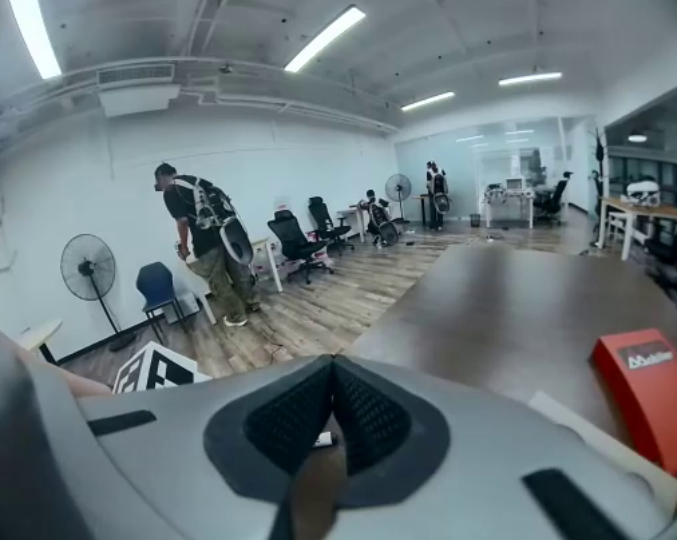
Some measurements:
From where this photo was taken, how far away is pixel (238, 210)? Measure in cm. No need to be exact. 286 centimeters
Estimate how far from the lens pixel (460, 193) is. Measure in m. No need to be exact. 4.27 meters
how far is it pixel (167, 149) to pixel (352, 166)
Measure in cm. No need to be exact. 362 centimeters
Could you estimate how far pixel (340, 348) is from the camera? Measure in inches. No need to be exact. 56 inches
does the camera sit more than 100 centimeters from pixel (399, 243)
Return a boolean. True
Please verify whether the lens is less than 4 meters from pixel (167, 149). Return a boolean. True
